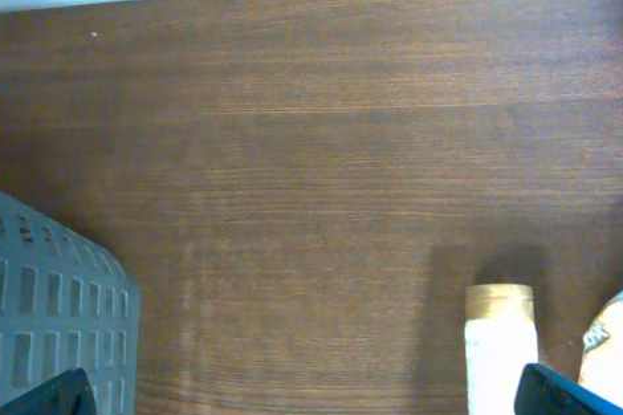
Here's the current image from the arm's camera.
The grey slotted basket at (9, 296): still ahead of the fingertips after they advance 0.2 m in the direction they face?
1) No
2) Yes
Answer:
1) No
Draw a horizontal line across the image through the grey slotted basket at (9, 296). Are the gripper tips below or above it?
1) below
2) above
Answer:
1) below
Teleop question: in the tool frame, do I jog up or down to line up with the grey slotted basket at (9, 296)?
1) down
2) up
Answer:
1) down
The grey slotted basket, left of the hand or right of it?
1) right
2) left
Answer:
2) left
